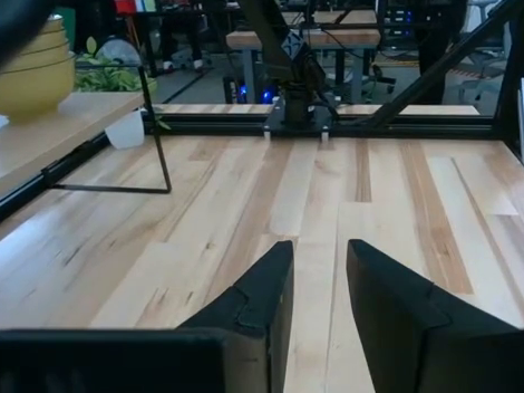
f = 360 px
| sideways alignment to the bowl near (23, 93) (centimeters) | 28 to the left |
| remaining stroke from fingertips to the bowl near (23, 93) (centimeters) | 28 |
| Image-frame vertical shift to point the fingers at the bowl near (23, 93) | up |
